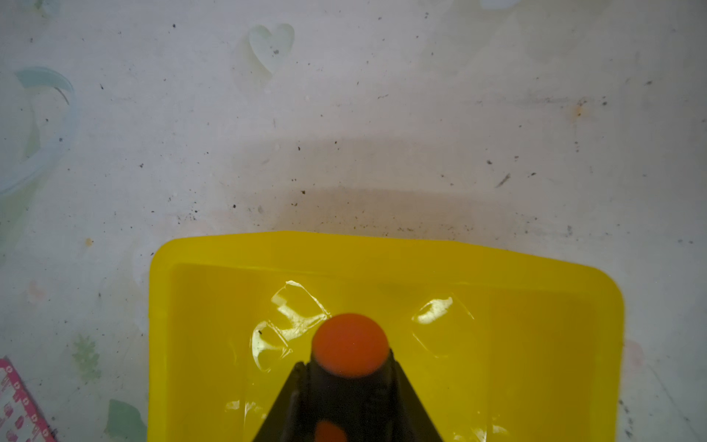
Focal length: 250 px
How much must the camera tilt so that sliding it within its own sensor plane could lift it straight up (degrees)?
85
